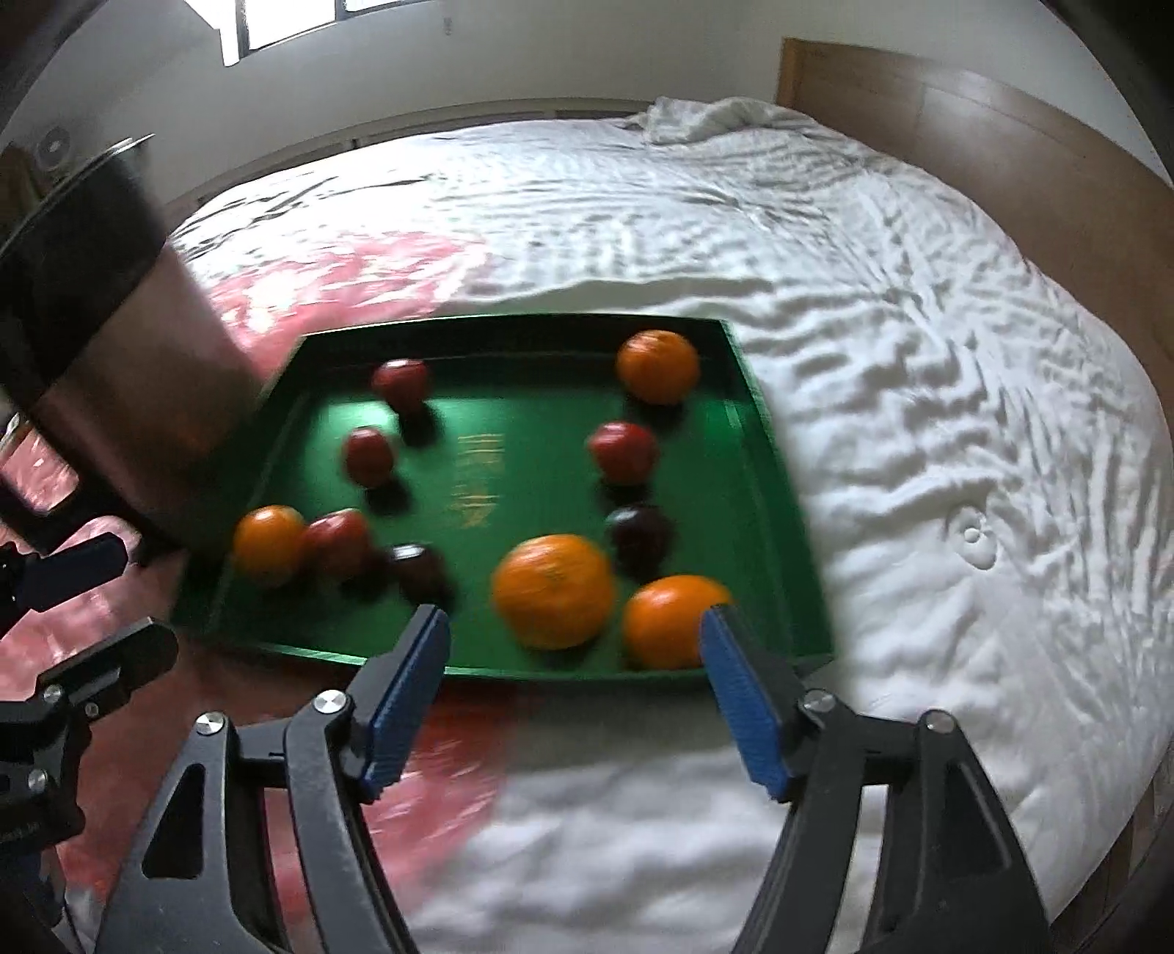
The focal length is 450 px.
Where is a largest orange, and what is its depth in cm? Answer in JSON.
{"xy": [555, 591], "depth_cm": 15.9}
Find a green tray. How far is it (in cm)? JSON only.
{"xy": [764, 470], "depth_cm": 22.1}
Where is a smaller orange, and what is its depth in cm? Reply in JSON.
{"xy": [672, 617], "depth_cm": 15.7}
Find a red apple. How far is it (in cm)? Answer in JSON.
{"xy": [340, 540], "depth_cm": 18.1}
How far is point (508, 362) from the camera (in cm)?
28.9
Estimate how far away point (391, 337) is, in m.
0.28
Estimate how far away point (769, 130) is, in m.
0.69
